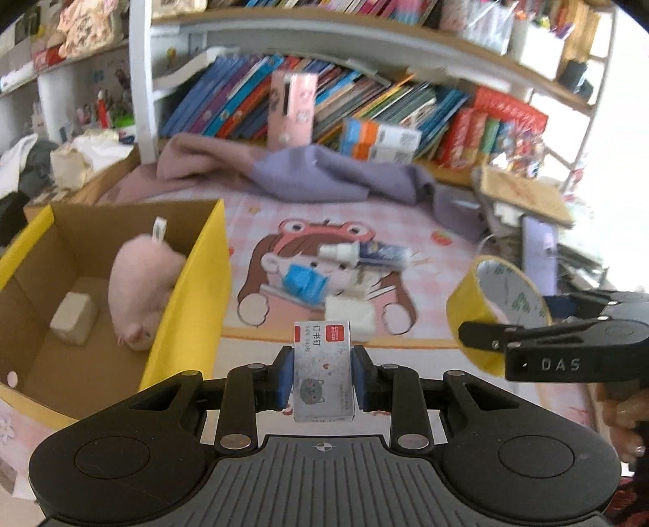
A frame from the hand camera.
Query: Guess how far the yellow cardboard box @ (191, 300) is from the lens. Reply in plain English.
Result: The depth of the yellow cardboard box @ (191, 300) is 7.9 inches.
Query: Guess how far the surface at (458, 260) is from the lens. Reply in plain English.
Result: The depth of the surface at (458, 260) is 17.0 inches.
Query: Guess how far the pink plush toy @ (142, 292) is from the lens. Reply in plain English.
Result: The depth of the pink plush toy @ (142, 292) is 9.1 inches.
